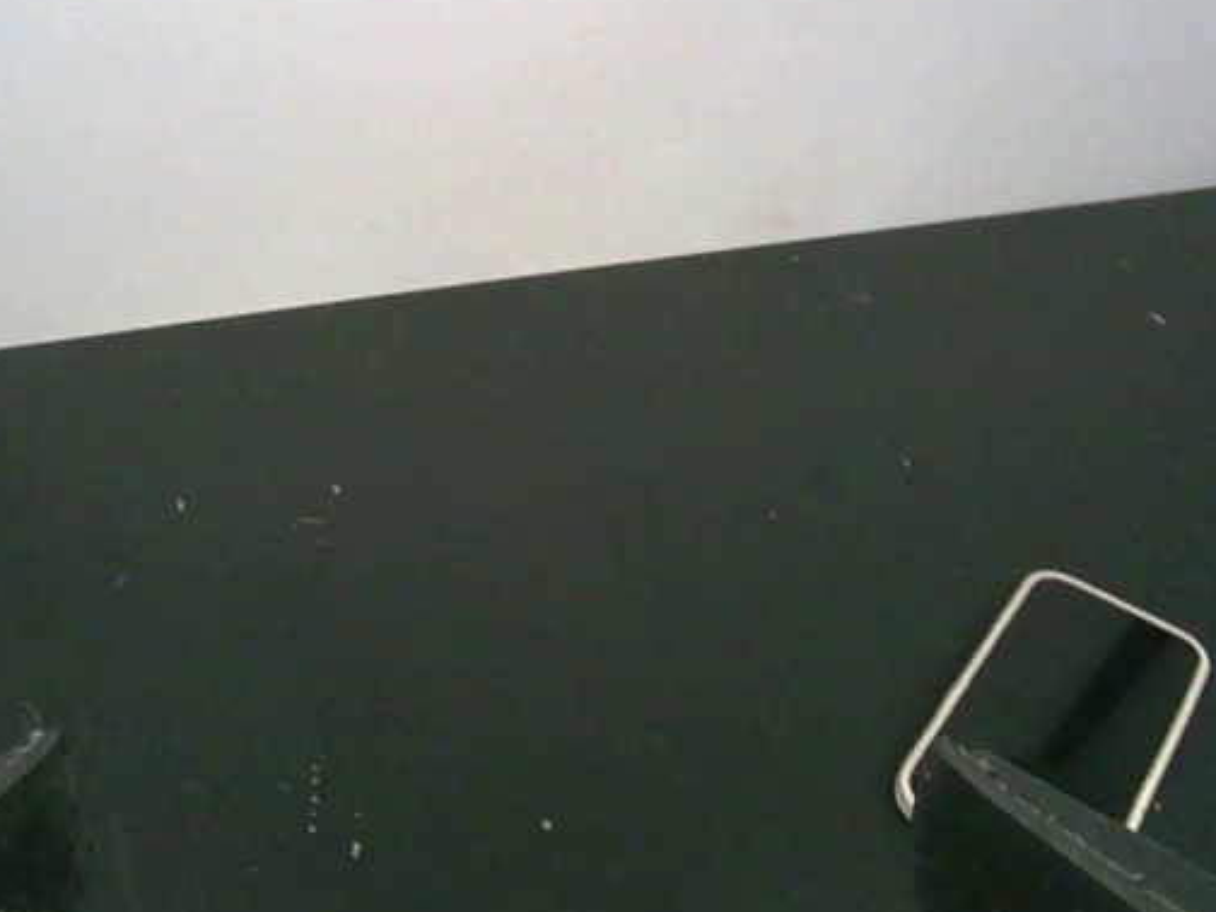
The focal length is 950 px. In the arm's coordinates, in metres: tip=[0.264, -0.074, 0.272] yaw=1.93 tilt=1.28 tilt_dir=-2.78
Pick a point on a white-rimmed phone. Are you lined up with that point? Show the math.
White-rimmed phone: pixel (1082, 688)
Going straight down, the gripper lands: below the image
Offset right in the image ≈ 0.237 m
Offset up in the image ≈ 0.185 m
Image right, in the arm's axes = (cos(yaw), sin(yaw)) = (cos(1.93), sin(1.93)) = (-0.352, 0.936)
Image up, in the arm's axes = (-sin(yaw), cos(yaw)) = (-0.936, -0.352)
Move = offset right · image right + offset up · image up = 0.237 · (-0.352, 0.936) + 0.185 · (-0.936, -0.352) = (-0.257, 0.157) m
New position = tip + move = (0.264, -0.074) + (-0.257, 0.157) = (0.007, 0.083) m
Length of the move = √((-0.257)² + 0.157²) = 0.301 m
Lined up (within 0.02 m)? 0.301 ≥ 0.02, so no
